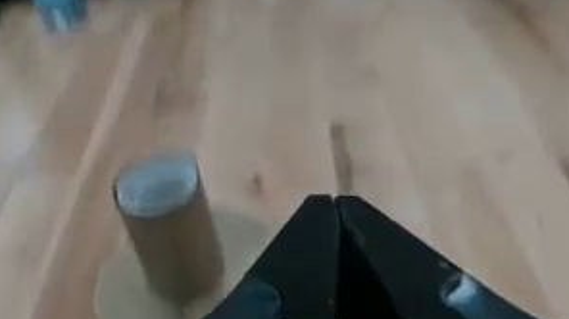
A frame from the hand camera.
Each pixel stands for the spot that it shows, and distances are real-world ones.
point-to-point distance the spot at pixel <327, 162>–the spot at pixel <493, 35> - 19.6 cm
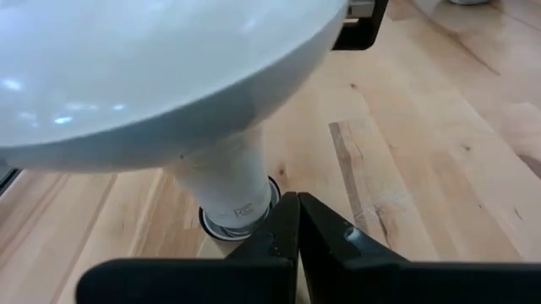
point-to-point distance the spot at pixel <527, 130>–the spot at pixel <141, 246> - 31.8 cm
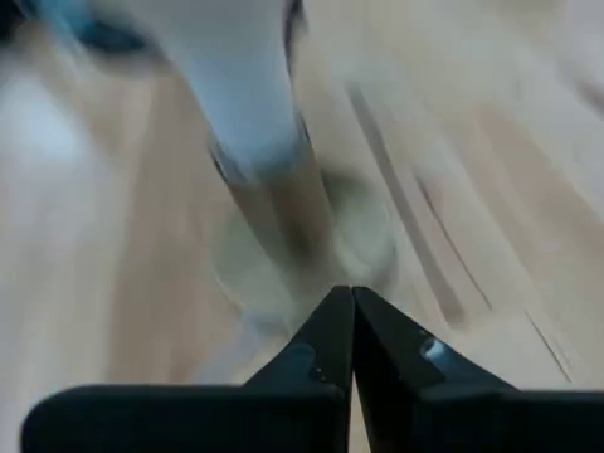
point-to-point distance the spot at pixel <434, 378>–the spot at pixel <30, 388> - 22.8 cm
